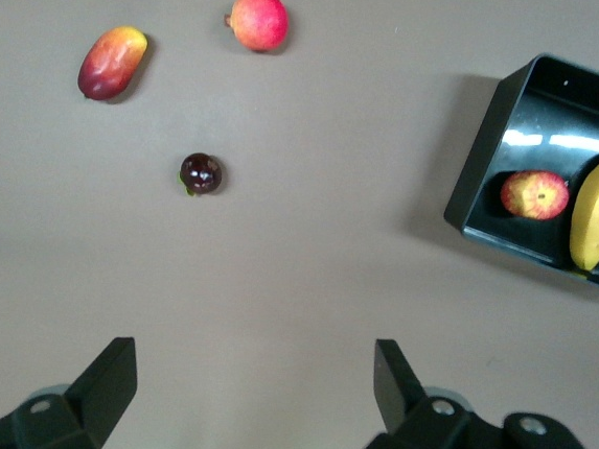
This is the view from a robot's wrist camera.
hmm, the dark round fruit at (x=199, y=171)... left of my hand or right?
left
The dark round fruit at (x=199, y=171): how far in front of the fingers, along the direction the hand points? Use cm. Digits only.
41.9
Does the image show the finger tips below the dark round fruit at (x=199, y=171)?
yes
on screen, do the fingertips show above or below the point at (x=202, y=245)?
below
